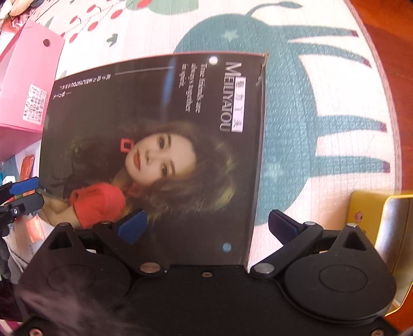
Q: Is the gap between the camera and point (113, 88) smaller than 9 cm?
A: No.
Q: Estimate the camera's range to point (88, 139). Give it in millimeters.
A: The distance between the lens and point (88, 139) is 172 mm.
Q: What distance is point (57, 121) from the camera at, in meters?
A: From the lens, point (57, 121) is about 0.183 m away.
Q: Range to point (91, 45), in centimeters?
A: The range from the camera to point (91, 45) is 21.7 cm.
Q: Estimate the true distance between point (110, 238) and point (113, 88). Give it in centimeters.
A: As the crow flies, point (110, 238) to point (113, 88) is 15.6 cm.
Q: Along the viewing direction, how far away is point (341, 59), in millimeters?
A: The distance from the camera to point (341, 59) is 156 mm.
